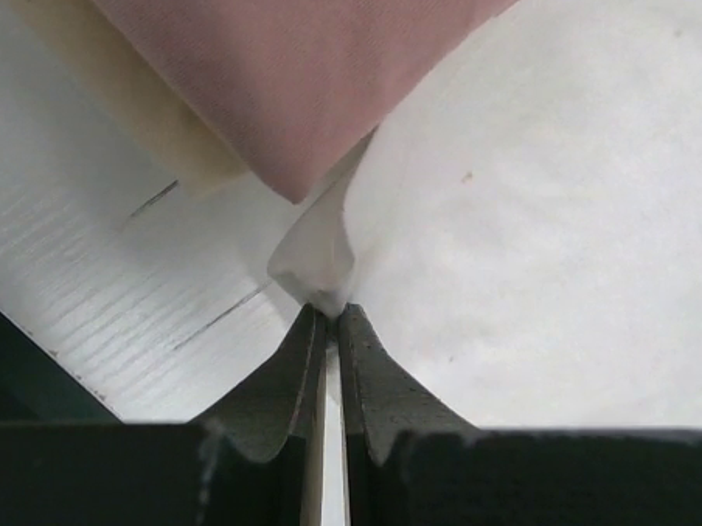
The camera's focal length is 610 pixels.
(1) Let me know whether the surface at (x=535, y=211) is farther from the camera than 97 millimeters. Format: JSON
Solution: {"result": true}
(2) What is the range offset of the surface at (x=236, y=335) behind the surface at (x=78, y=13)? Answer in mm. Format: JSON
Solution: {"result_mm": 68}
(3) Ranking the surface at (x=594, y=360) and the surface at (x=55, y=396) by distance from the camera, which comes out farther? Format: JSON
Solution: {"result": "surface at (x=594, y=360)"}
(4) Estimate how far from the lens the surface at (x=528, y=51) is. Answer in mm. Format: JSON
Solution: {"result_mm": 180}
(5) From this vantage point, how far off is the surface at (x=417, y=199)? Answer in mm. Format: JSON
Solution: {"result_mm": 189}
